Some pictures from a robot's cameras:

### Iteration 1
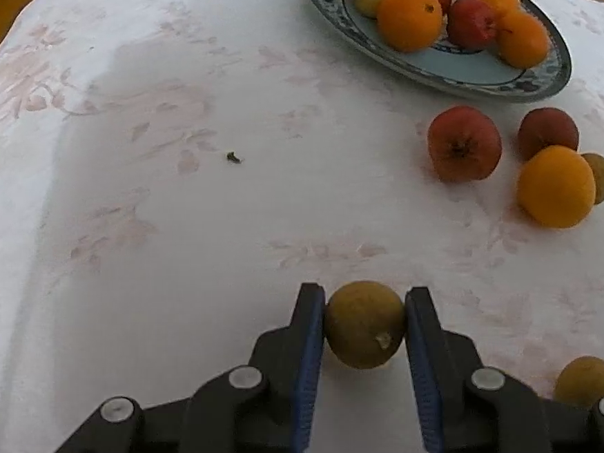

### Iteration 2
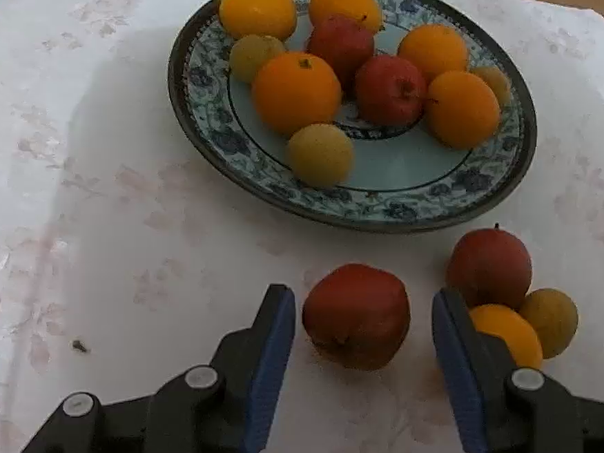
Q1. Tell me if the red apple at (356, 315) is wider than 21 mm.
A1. yep

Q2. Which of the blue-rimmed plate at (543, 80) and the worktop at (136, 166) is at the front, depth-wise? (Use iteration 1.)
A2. the worktop

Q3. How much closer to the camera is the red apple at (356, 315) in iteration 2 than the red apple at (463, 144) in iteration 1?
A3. 45 mm

